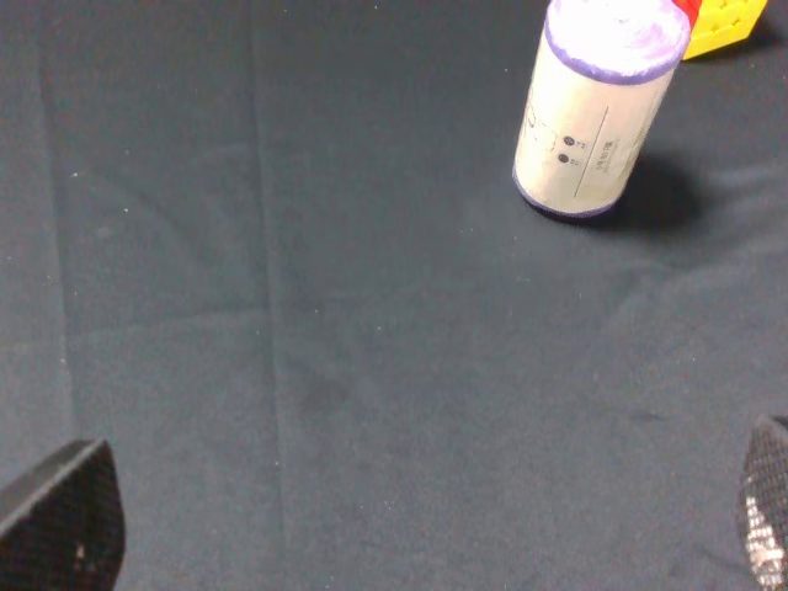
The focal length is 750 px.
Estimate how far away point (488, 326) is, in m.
0.394
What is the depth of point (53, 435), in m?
0.362
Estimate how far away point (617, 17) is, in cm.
34.2
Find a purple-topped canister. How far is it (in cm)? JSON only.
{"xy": [608, 56], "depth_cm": 33.6}
